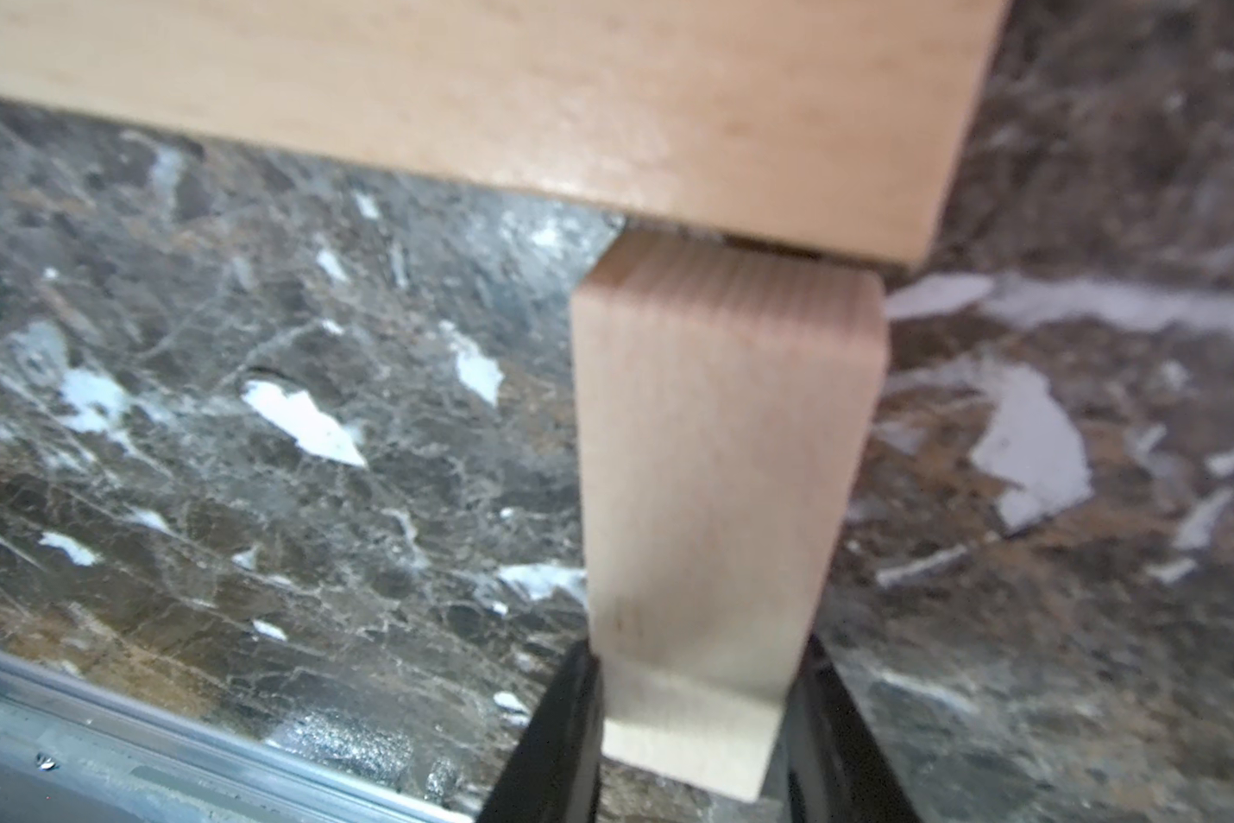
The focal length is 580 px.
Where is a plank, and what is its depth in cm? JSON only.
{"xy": [720, 587], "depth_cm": 7.0}
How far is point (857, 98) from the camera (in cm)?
3.9
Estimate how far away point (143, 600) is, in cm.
15.3
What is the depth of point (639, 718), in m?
0.092
